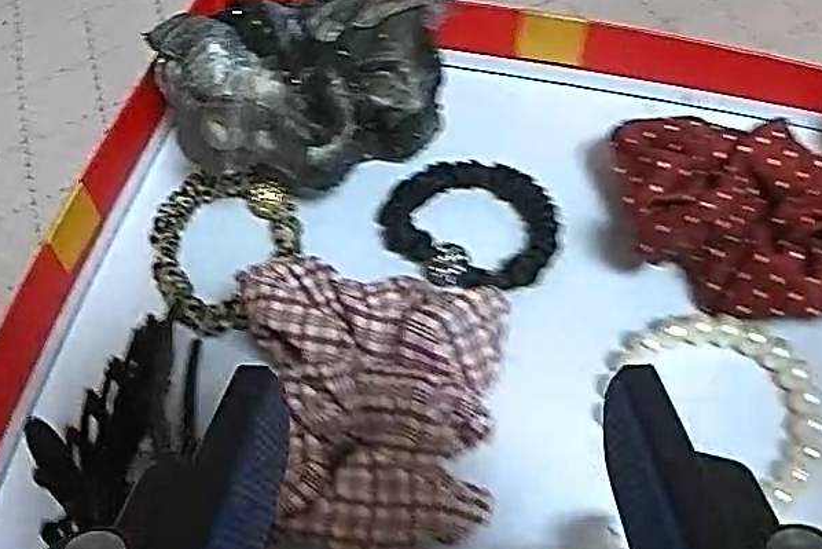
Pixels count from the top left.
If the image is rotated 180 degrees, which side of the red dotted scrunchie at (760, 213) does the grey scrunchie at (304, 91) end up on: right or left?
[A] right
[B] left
[A] right
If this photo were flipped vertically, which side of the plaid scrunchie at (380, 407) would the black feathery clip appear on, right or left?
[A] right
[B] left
[B] left
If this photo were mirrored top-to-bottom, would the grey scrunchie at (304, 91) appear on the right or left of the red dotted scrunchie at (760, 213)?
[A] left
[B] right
[A] left
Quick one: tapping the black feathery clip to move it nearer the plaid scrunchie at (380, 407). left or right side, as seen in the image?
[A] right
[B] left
[B] left
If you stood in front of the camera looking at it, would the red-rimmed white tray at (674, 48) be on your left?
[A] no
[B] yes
[B] yes
